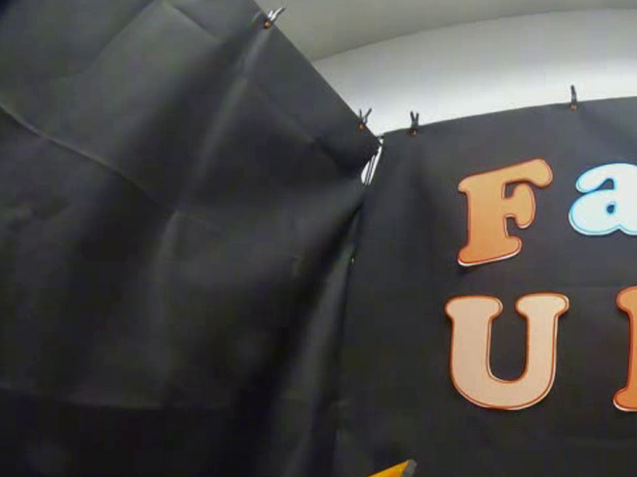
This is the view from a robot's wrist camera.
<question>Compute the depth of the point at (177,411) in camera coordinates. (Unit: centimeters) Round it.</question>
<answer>74</answer>
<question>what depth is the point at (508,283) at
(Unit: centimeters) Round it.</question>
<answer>92</answer>
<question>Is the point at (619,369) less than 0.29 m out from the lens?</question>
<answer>no</answer>
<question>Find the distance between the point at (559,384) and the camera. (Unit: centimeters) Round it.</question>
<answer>72</answer>
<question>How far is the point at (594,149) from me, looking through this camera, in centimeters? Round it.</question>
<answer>98</answer>
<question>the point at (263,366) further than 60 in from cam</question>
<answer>no</answer>
